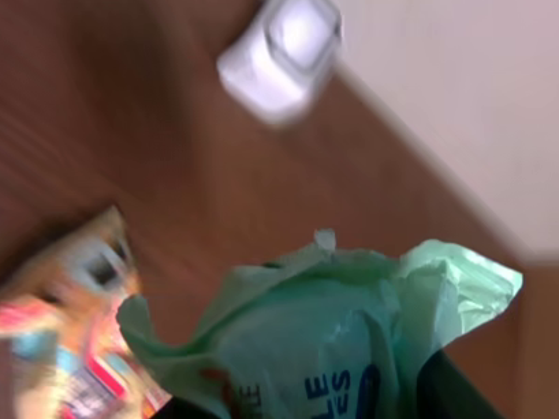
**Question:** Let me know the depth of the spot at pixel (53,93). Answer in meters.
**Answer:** The camera is 0.350 m from the spot at pixel (53,93).

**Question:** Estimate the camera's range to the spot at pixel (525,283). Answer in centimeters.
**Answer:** Depth: 88.9 cm.

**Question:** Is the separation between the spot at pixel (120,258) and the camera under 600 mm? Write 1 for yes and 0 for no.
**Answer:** 1

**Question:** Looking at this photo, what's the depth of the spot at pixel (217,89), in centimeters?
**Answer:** Roughly 44.0 cm.

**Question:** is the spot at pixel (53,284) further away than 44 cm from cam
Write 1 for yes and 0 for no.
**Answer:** 0

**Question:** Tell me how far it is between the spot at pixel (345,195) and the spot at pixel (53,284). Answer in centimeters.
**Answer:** ~33.4 cm

